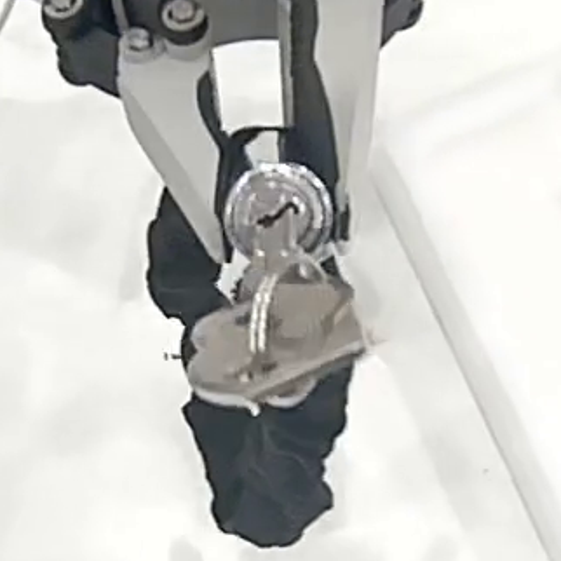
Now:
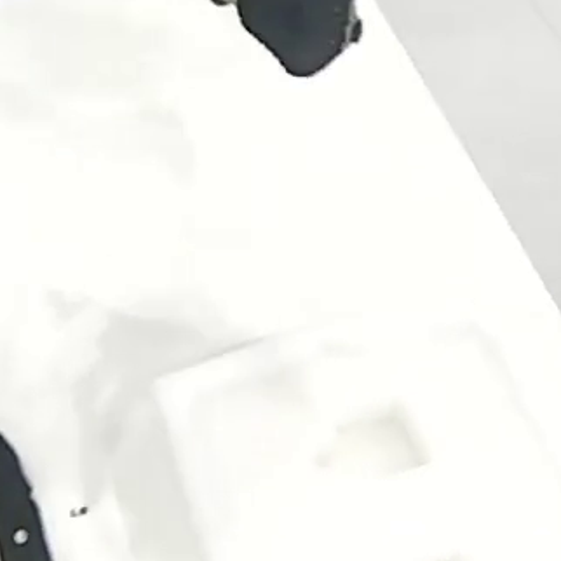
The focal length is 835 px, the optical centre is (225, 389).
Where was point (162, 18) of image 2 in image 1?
out of view
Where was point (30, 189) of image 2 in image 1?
out of view
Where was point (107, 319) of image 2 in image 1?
hidden
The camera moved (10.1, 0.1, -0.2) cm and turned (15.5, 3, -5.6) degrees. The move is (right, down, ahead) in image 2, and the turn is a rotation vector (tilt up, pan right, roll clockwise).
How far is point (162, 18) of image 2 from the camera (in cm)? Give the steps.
Same point in image 1: out of view, so can't triangulate
Estimated depth: about 62.6 cm
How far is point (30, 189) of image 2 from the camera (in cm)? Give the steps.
Same point in image 1: out of view, so can't triangulate
Estimated depth: about 55.0 cm
